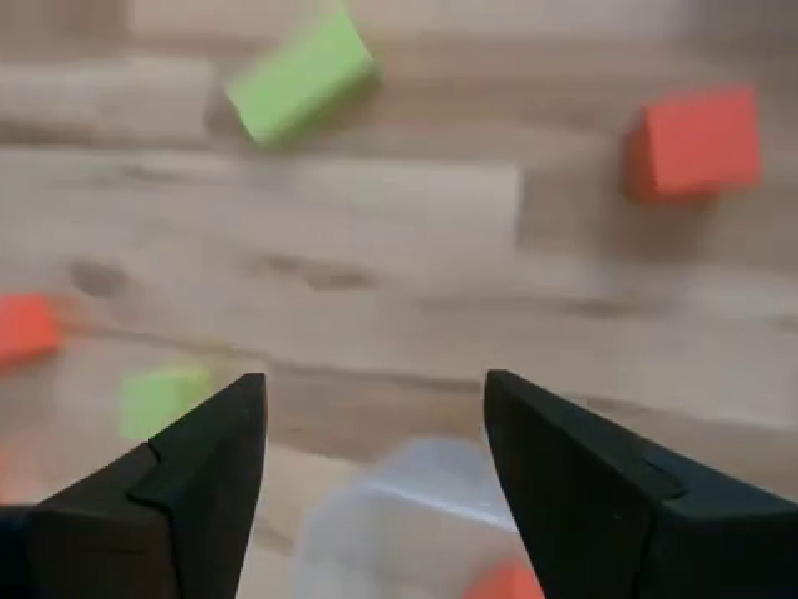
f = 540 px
<question>Work out how far the gripper fingertips are from the red-orange block at (695, 138). I need it in mm.</question>
<answer>Approximately 142 mm</answer>
